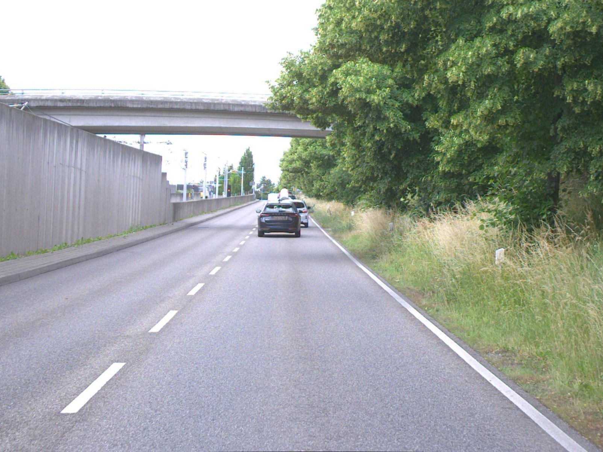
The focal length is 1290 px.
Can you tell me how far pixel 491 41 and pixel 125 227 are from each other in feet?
84.3

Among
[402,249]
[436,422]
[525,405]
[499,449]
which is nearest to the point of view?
[499,449]

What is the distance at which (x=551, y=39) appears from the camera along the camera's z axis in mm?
21290

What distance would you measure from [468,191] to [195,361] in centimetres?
2041

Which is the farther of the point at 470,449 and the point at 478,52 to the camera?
the point at 478,52

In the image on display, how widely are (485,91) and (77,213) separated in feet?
59.8

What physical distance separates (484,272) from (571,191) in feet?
12.4

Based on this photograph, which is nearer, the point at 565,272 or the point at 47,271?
the point at 565,272

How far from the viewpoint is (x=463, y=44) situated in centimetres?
2061

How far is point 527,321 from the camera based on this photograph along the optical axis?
51.6ft

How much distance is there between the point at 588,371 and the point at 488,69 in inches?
349

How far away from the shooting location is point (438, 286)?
23.7m

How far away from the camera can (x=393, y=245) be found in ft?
113

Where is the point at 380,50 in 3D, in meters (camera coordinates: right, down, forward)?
(1.32, -2.92, 21.57)

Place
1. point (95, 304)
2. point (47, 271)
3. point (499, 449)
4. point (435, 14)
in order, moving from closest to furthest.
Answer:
point (499, 449) < point (95, 304) < point (435, 14) < point (47, 271)

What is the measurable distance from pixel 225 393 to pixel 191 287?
12.8 m

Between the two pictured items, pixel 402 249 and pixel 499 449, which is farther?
pixel 402 249

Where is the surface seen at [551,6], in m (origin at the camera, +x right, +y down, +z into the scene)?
(3.68, -3.22, 19.02)

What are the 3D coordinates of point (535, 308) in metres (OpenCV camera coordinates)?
(2.98, 1.04, 16.42)

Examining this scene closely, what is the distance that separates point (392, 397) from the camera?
10.5m

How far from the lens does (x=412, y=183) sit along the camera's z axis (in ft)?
123

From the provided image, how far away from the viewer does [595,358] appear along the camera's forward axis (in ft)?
40.6

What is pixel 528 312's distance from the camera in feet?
52.9
